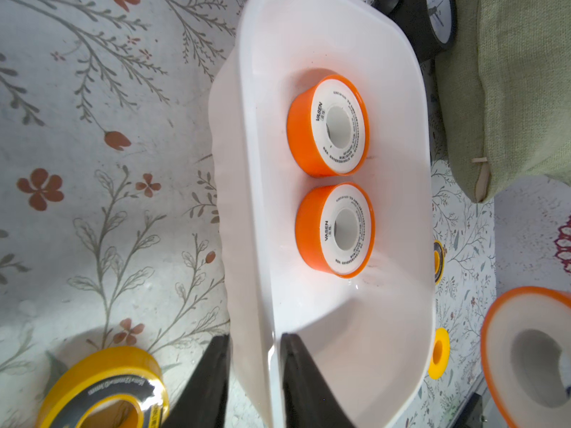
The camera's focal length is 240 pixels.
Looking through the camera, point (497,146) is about 27.4 centimeters away.
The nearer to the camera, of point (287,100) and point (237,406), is point (237,406).
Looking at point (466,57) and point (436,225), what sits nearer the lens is point (466,57).
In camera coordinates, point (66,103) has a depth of 10.1 centimeters.
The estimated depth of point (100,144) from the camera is 10.9 centimeters.
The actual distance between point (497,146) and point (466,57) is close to 10.4 centimeters.
